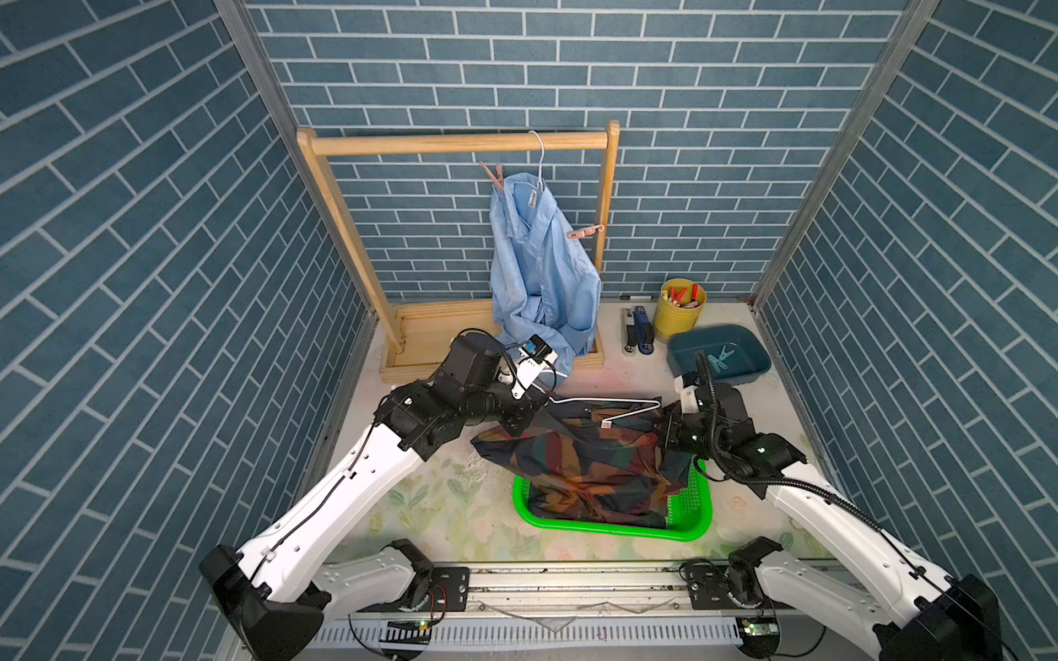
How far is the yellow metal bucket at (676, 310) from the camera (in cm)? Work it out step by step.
Real size ≈ 18.0 cm
Endpoints: (663, 342), (689, 278)
Size in pixels = √((689 - 663)² + (342 - 278)²) = 69 px
Focal length ≈ 410 px
Distance = focal length · real size / size in pixels = 410 · 18.0 / 69 = 107.0 cm
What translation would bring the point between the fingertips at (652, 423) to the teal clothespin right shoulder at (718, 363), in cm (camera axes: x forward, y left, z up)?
25.8, -24.0, 10.3
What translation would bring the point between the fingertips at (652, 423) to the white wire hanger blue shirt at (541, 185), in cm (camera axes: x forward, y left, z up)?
-4.1, 22.4, 46.4
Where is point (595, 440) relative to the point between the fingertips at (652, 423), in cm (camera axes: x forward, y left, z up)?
-5.4, 12.1, -2.1
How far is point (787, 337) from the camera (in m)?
1.139
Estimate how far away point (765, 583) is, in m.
0.627
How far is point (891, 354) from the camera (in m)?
0.791
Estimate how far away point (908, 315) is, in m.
0.754
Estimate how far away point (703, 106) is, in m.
0.849
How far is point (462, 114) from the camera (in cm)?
85.8
